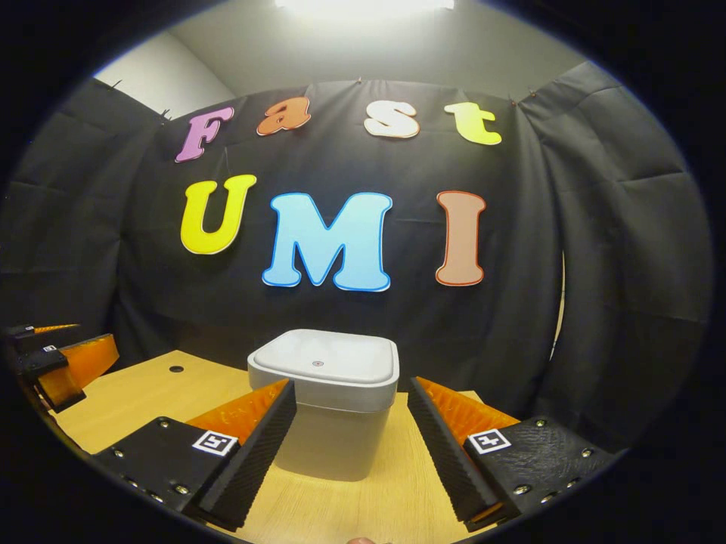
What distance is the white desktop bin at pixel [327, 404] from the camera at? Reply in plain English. The white desktop bin at pixel [327, 404] lies at roughly 24.0 centimeters from the camera.
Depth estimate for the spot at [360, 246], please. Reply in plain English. The spot at [360, 246] sits 61.4 centimeters from the camera.
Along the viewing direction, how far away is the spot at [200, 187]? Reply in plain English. The camera depth at the spot at [200, 187] is 66.3 centimeters.
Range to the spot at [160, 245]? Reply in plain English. Relative to the camera, the spot at [160, 245] sits at a depth of 65.8 centimeters.
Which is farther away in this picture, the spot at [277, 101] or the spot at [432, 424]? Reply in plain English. Comparing the spot at [277, 101] with the spot at [432, 424], the object at greater depth is the spot at [277, 101].
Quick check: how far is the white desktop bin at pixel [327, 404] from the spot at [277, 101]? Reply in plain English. From the white desktop bin at pixel [327, 404] to the spot at [277, 101] it is 109.7 centimeters.
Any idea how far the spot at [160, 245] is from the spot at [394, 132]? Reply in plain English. The real-world distance between the spot at [160, 245] and the spot at [394, 132] is approximately 94.1 centimeters.
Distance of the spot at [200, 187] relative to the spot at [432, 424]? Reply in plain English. The Euclidean distance from the spot at [432, 424] to the spot at [200, 187] measures 93.8 centimeters.
